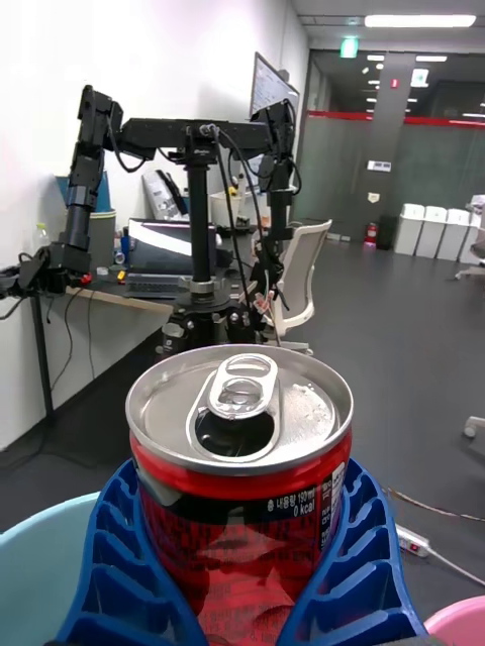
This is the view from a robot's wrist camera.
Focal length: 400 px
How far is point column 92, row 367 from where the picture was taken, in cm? Around 208.9 centimeters.
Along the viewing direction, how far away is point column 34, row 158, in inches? Around 57.3 inches.
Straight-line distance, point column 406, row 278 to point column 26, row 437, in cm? Around 426.3 centimeters.
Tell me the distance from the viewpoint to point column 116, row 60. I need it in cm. Around 178.7 centimeters.
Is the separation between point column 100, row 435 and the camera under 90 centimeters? No.
